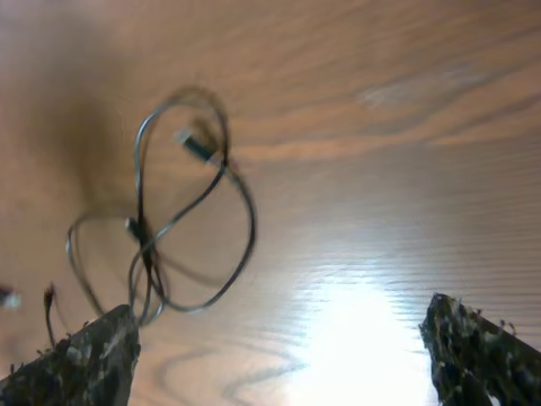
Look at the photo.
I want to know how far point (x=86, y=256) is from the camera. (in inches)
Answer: Estimated at 17.6in.
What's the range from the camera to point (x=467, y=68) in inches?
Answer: I'd estimate 9.9in.
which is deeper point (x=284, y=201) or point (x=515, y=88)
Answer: Farther: point (x=284, y=201)
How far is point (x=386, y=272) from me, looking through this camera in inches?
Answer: Roughly 11.5in from the viewpoint.
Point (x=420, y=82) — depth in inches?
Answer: Close to 10.4in.
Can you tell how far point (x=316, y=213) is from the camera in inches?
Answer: The depth is 12.3in.
